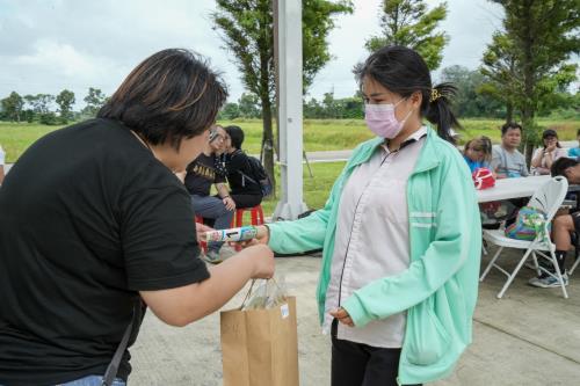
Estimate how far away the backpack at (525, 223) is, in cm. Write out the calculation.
Endpoints: (504, 229), (543, 229)
Actual size: about 33.0 cm
Apparent size = 543 - 504 = 39 px
Focal length: about 530 px
Depth = focal length * actual size / apparent size = 530 * 33.0 / 39 = 448.5 cm
